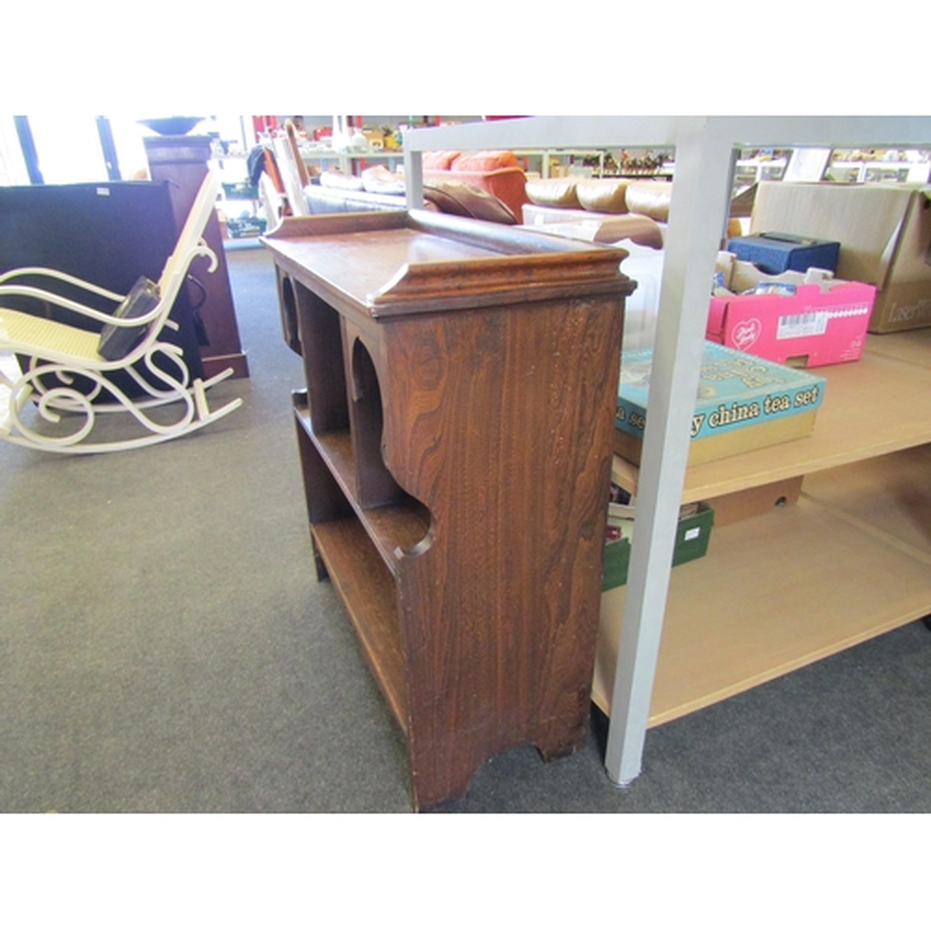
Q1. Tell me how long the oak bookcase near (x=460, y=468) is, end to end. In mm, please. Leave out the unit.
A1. 841

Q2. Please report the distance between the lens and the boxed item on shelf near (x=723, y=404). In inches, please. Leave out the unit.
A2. 51.9

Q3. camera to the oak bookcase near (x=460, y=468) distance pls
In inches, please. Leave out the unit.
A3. 48.6

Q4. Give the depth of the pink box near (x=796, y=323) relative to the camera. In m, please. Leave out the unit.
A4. 1.619

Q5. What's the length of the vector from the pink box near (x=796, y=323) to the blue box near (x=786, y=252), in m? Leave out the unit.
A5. 0.344

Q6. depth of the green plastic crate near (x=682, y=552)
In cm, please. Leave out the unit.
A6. 176.5

